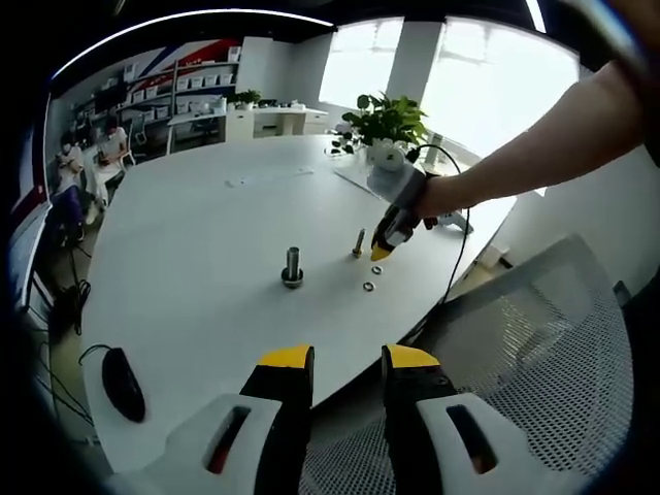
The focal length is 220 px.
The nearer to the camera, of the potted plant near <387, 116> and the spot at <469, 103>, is the potted plant near <387, 116>.
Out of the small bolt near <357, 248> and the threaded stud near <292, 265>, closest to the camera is the threaded stud.
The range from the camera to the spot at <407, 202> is 30.0cm.
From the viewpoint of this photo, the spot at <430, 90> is 211.7cm away.
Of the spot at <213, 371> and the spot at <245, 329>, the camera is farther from the spot at <245, 329>.
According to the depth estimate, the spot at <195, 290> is 29.0cm from the camera.
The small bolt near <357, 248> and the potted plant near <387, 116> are 77.5cm apart.
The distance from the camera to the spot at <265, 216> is 47.9cm.
